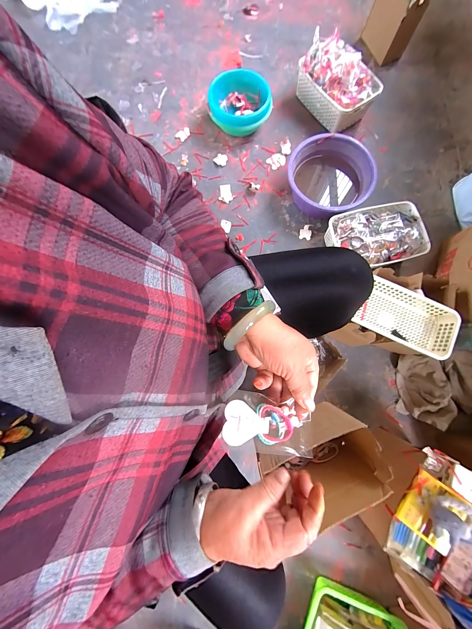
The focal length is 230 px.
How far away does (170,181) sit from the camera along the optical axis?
256mm

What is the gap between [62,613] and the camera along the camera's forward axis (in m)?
0.16

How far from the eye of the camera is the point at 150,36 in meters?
1.08

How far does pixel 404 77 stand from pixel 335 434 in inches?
56.62

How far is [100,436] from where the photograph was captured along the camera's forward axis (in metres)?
0.16

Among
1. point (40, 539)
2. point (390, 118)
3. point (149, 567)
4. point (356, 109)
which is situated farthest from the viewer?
point (390, 118)

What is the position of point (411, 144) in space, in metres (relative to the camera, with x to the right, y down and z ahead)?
(0.670, -0.648, 0.871)

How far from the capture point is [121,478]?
17.8cm

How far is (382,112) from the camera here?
92.6cm

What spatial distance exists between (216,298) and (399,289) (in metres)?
0.54

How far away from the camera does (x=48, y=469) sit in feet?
0.44

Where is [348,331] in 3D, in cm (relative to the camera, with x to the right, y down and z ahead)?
(31.2, 4.6, 63.2)

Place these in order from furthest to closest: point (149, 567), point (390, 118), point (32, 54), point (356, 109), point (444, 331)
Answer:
point (390, 118) > point (356, 109) > point (444, 331) > point (149, 567) > point (32, 54)

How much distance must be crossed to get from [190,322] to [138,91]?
133.9cm

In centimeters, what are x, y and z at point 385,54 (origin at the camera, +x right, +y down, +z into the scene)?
(61.5, -106.8, 93.8)

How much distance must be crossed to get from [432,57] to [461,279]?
1088 millimetres

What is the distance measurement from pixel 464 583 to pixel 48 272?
32.06 inches

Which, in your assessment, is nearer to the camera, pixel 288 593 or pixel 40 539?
pixel 40 539

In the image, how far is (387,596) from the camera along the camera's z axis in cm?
63.2

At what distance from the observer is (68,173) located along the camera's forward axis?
136 millimetres

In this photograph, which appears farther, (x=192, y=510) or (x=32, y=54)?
(x=192, y=510)

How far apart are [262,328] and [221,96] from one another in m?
1.10

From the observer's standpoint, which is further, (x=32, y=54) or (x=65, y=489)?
(x=65, y=489)
